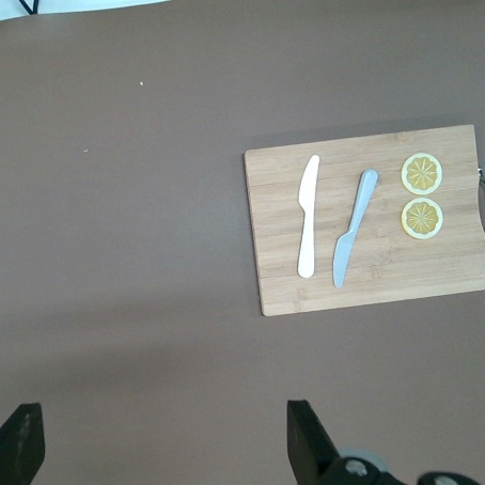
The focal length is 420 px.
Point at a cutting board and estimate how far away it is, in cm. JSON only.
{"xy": [369, 234], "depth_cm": 58.8}
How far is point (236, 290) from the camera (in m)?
0.604
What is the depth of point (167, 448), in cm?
60.9
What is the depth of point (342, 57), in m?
0.596
